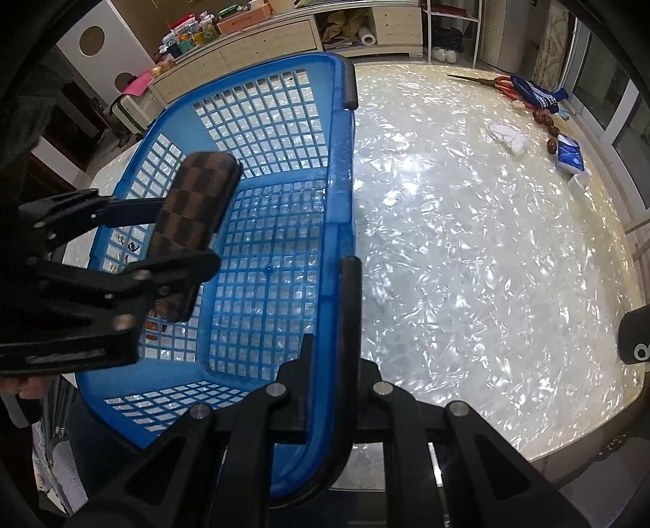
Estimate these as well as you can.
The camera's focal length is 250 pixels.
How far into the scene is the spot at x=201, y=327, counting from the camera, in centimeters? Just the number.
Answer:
22.2
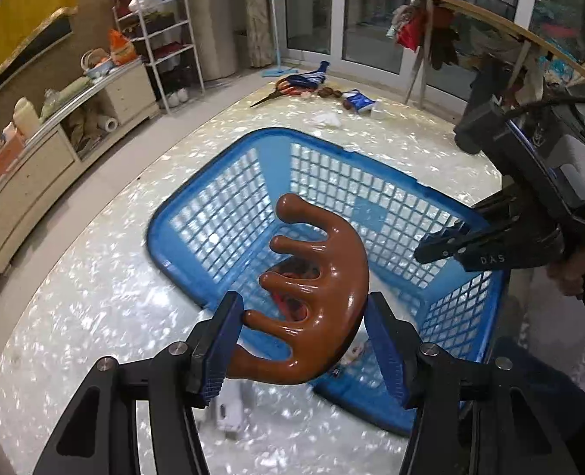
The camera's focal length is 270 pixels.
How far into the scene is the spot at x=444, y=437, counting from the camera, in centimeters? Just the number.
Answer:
4.0
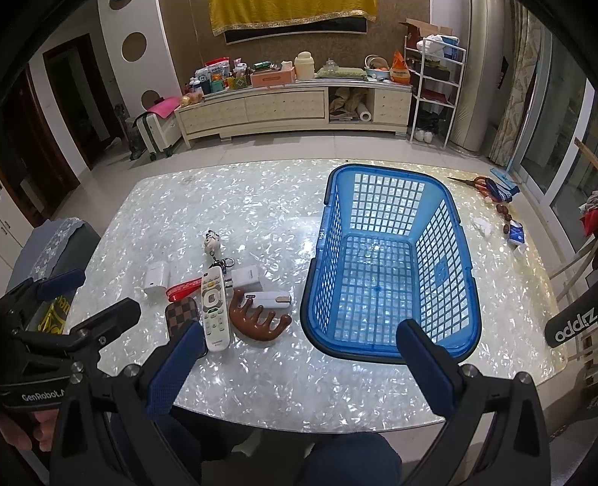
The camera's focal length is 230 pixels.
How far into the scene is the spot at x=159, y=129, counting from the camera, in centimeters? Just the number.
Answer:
149.8
